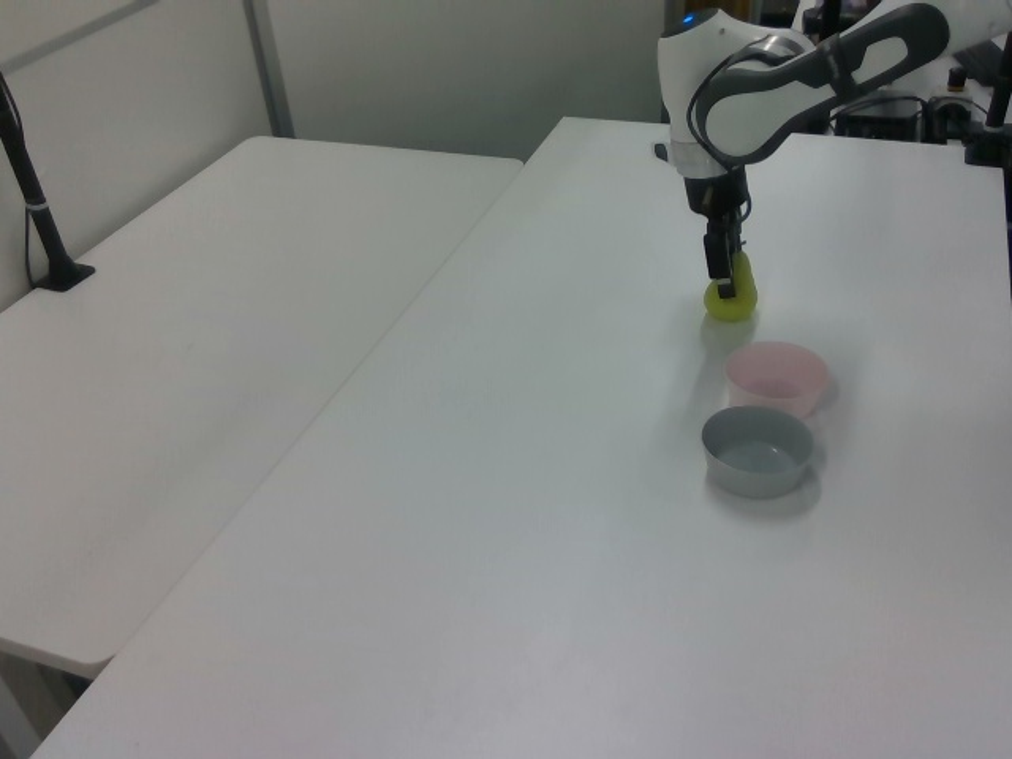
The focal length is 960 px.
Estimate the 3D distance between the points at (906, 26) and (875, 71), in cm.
4.8
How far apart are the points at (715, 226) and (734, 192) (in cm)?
5.0
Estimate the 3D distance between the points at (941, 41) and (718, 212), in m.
0.343
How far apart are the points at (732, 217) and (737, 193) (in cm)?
6.0
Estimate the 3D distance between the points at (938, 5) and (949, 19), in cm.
1.7
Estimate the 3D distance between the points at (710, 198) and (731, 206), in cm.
2.8
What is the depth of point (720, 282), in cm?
122.8
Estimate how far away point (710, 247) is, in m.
1.186
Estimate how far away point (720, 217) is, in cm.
119.2
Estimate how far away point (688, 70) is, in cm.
108.4
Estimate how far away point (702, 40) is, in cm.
106.7
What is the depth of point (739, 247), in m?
1.300
